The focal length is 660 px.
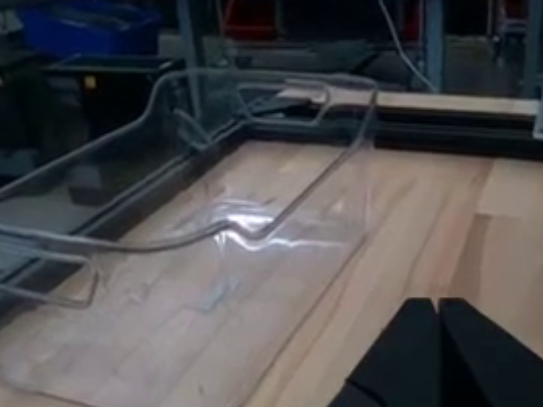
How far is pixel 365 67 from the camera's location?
339.5 cm

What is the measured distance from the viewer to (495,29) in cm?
318.0

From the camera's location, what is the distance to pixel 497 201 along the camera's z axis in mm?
498

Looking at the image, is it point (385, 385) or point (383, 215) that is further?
point (383, 215)

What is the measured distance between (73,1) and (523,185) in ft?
11.329

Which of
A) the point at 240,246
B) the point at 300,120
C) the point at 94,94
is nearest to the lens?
the point at 240,246

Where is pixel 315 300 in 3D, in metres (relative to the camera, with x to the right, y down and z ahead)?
(0.028, 0.060, 0.403)

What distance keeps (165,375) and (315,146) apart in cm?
33.1

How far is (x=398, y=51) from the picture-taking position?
118.50 inches

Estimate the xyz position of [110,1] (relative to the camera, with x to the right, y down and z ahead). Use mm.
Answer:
(-825, -1060, 3610)

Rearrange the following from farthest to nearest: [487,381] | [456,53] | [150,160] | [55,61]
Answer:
1. [456,53]
2. [55,61]
3. [150,160]
4. [487,381]

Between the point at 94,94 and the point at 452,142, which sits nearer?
the point at 452,142

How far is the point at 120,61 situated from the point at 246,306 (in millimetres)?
2265

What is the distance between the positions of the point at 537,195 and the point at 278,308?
24.2cm

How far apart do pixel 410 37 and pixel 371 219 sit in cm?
282.4

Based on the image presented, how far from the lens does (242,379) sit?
343 millimetres

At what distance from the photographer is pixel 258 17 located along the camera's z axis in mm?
3582

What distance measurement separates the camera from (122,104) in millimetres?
2461

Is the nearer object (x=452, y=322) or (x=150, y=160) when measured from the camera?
(x=452, y=322)

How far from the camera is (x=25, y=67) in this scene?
2.680m

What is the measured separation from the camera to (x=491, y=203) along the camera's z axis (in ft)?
1.626

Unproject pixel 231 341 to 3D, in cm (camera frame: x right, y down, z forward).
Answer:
(-2.1, 7.8, 37.6)

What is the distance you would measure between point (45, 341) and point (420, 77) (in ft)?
9.144
